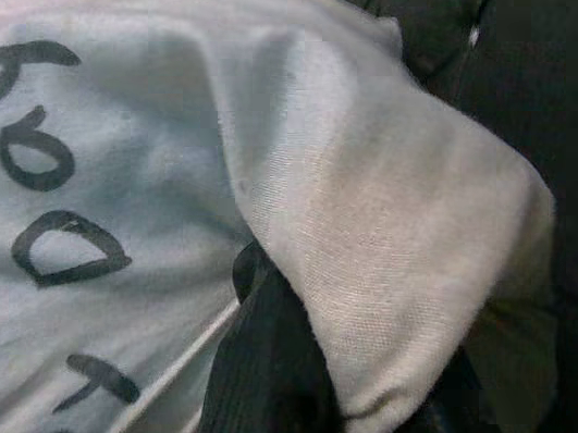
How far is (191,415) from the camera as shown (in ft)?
0.269

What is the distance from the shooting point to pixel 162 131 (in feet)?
0.280

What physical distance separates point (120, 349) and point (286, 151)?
0.156 feet

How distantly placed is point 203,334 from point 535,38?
0.921ft

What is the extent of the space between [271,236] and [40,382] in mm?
49

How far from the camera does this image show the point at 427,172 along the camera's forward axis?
6.8 cm

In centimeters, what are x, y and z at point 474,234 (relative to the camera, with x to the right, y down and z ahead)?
(2.6, 0.3, 6.2)

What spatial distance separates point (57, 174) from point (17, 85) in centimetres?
1.8

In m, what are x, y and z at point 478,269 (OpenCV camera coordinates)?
(0.025, 0.007, 0.060)

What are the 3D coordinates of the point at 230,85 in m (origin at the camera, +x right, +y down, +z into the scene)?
(-0.010, -0.023, 0.080)

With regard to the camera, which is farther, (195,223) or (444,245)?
(195,223)

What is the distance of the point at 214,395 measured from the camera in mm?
58

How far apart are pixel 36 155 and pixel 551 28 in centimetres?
28.3

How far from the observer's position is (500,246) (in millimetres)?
62

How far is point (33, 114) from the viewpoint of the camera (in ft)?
0.271

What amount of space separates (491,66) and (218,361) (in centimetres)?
32.0

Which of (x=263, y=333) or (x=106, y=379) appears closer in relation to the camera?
(x=263, y=333)

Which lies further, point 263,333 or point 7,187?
point 7,187

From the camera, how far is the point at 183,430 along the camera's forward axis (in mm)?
82

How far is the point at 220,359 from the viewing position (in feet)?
0.201

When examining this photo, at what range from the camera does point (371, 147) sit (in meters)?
0.071
